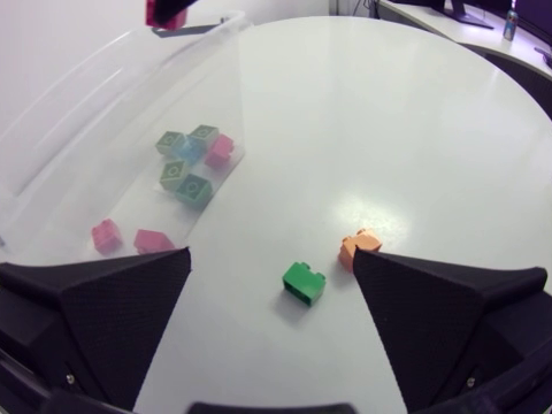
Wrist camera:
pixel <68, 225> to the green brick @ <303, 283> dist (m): 0.176
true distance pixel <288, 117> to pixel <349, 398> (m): 0.361
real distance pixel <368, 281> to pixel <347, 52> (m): 0.572
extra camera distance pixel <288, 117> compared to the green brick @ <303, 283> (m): 0.168
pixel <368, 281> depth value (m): 0.094
